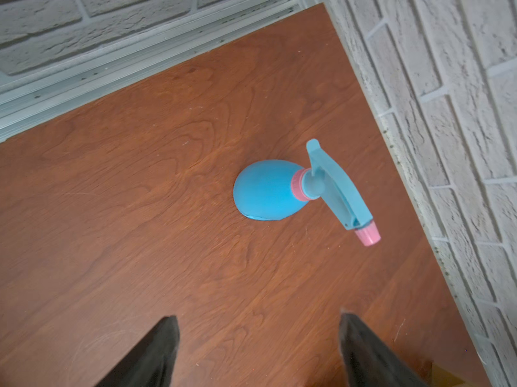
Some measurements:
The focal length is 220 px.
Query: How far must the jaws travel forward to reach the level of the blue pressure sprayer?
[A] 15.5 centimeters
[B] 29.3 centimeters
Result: [A] 15.5 centimeters
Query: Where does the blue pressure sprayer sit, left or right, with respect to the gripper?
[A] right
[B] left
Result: [A] right
